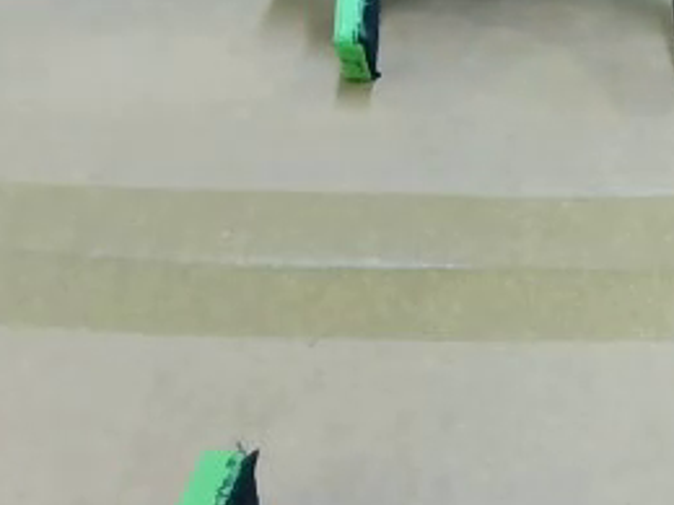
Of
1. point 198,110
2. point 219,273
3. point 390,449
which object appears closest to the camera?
point 390,449

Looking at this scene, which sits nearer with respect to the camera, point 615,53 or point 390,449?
point 390,449

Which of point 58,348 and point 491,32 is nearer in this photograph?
point 58,348

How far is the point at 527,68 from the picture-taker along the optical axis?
250mm

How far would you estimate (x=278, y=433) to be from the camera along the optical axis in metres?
0.17

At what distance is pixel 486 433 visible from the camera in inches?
6.36

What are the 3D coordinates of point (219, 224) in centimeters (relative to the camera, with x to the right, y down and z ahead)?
(-2.7, -0.7, 21.5)

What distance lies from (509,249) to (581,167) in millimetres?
34

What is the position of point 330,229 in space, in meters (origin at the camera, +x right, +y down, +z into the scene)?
(-0.002, -0.005, 0.212)

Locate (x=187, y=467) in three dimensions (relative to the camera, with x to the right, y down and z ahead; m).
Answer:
(-0.027, 0.038, 0.162)

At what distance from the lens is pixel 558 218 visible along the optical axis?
0.21 m

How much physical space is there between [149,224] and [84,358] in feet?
0.15

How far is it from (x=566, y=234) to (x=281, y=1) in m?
0.13

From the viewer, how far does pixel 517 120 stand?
0.769ft

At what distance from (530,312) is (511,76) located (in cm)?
8.5

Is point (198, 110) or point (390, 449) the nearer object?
point (390, 449)

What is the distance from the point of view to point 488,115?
23.6 centimetres

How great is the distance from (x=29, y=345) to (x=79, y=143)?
0.219 ft

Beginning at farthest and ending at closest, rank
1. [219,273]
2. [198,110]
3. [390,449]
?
[198,110] > [219,273] > [390,449]

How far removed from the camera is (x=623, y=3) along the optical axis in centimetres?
27.3

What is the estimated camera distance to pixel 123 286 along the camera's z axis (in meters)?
0.20

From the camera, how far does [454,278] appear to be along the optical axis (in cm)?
19.7

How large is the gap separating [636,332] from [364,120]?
9.3 centimetres
